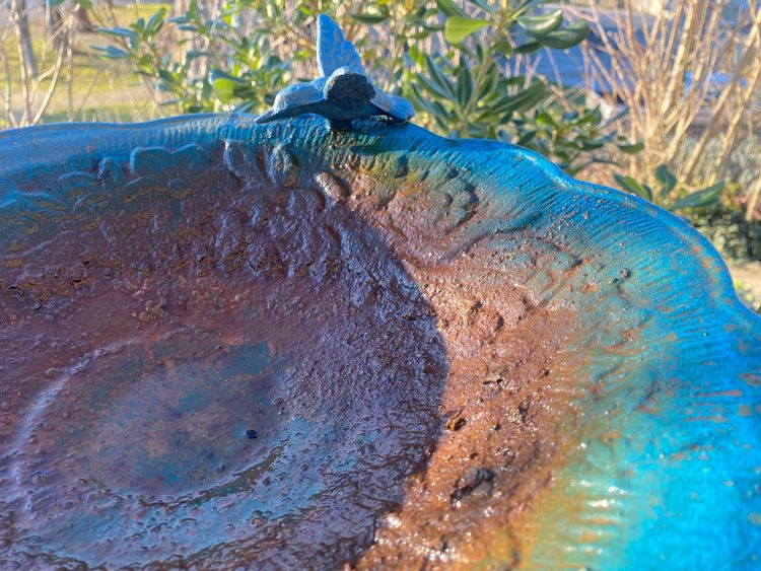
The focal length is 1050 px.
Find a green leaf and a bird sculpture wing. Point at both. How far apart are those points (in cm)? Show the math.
Green leaf: pixel (563, 36), depth ~ 88.4 cm
Bird sculpture wing: pixel (335, 48), depth ~ 82.1 cm
Offset across the image ~ 19.1 cm
Depth offset = 88.4 - 82.1 = 6.3 cm
Straight-line distance = sqrt(offset across the image**2 + depth offset**2) = sqrt(19.1**2 + 6.3**2) = 20.1 cm
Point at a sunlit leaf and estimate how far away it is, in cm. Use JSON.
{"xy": [542, 22], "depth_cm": 88.5}
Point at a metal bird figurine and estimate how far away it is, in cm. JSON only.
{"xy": [338, 87], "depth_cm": 76.1}
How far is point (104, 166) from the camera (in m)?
0.804
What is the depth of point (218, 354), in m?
0.758
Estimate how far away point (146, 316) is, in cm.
77.6
